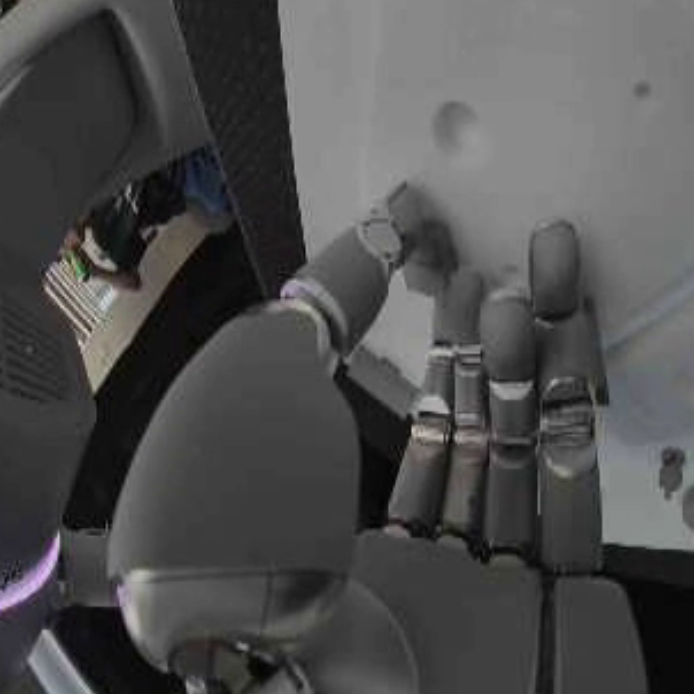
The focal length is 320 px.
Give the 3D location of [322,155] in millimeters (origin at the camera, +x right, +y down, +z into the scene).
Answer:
(-12, -70, 134)

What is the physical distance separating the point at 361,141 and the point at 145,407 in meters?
1.641

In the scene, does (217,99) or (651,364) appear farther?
(217,99)

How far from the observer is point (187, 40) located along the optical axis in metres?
0.137

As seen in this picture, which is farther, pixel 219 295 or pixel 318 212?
pixel 219 295

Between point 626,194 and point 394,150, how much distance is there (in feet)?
0.255

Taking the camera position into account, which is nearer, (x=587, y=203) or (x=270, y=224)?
(x=587, y=203)

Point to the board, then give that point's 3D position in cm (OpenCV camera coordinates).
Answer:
(577, 79), at (5.3, -5.2, 5.1)

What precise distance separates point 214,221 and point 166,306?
2.065 ft

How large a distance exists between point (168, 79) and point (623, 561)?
0.672 metres

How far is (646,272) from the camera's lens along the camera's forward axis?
66 mm

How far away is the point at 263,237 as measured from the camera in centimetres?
25.1

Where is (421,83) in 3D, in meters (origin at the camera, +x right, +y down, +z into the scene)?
(0.021, -0.064, 0.081)

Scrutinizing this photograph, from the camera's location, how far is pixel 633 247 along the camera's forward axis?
6.6 cm

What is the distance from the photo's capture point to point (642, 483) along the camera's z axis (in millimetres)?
139

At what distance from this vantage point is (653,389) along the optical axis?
8.8cm

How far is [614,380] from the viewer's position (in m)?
0.103

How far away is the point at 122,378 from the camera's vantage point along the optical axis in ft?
4.834
